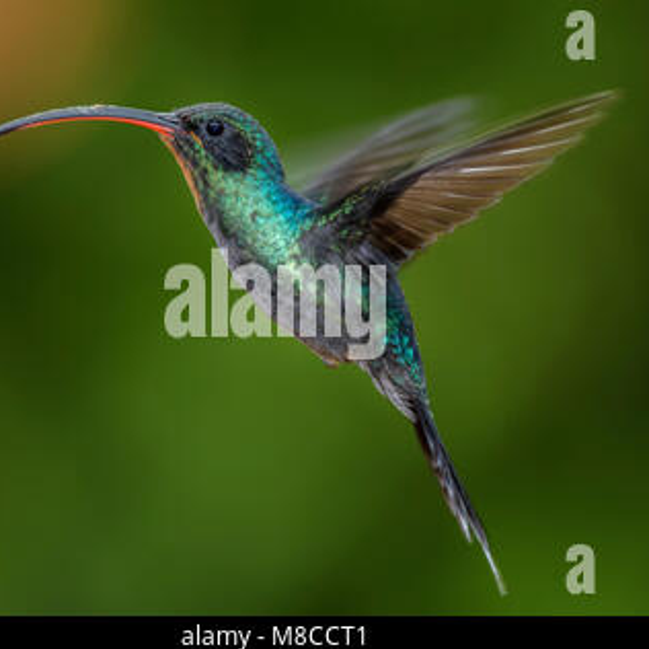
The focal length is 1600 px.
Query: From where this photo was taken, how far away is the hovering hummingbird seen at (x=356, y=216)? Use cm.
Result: about 32 cm
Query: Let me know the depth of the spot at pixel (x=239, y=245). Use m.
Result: about 0.30 m
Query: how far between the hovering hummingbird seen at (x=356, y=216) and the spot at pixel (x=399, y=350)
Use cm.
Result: about 4 cm
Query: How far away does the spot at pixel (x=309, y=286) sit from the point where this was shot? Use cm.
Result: about 30 cm
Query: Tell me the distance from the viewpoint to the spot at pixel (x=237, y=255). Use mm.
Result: about 302 mm
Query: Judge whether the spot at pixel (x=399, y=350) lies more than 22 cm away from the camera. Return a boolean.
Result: true
